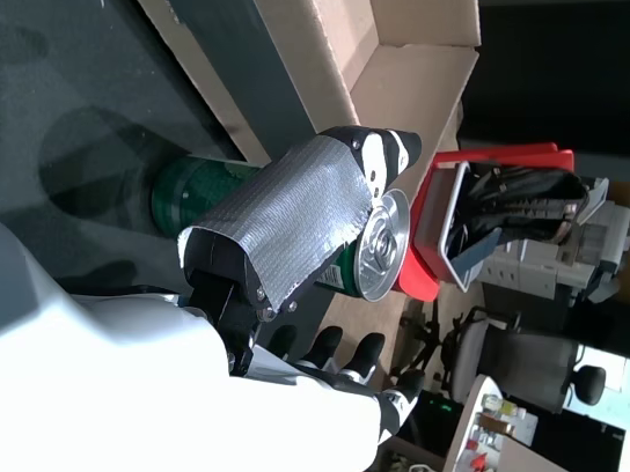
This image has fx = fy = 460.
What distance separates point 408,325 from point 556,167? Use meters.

1.999 m

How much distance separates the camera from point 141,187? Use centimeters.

23.6 cm

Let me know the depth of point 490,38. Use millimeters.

2756 mm

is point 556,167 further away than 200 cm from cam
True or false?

false

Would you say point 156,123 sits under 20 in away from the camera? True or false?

true

